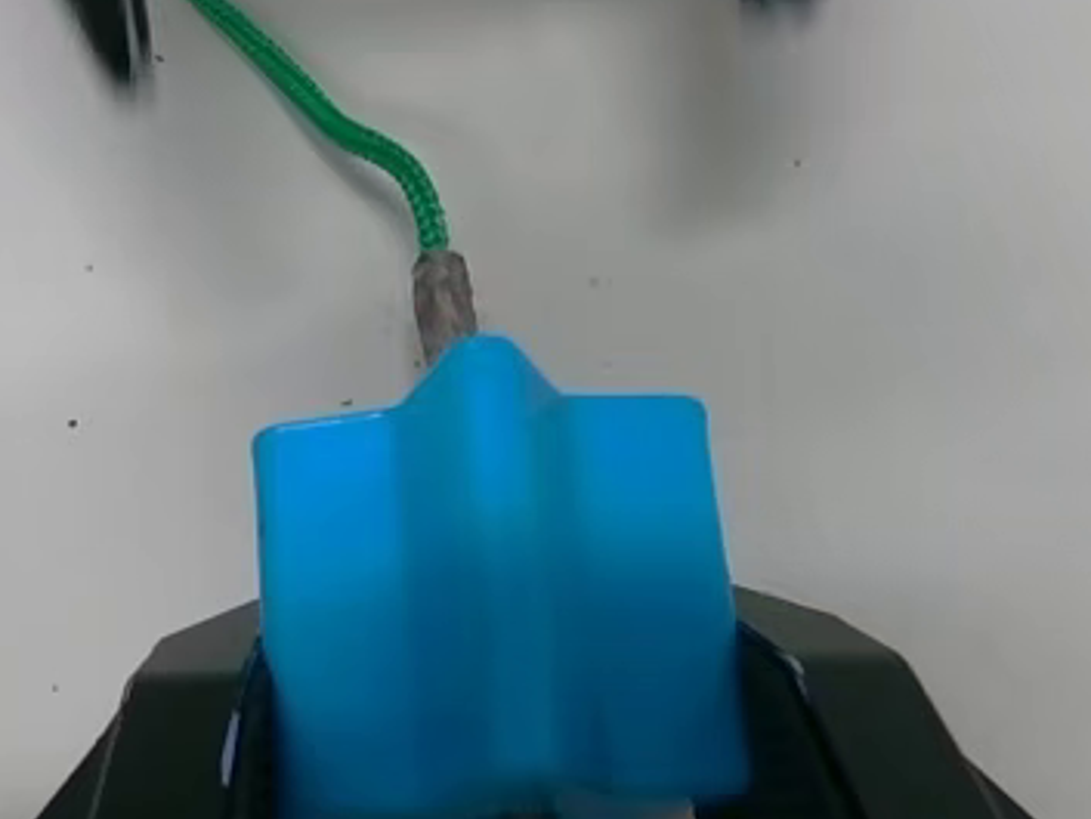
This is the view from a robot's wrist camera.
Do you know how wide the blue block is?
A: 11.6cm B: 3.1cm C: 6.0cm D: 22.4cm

B

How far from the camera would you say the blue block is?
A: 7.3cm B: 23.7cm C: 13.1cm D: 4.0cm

A

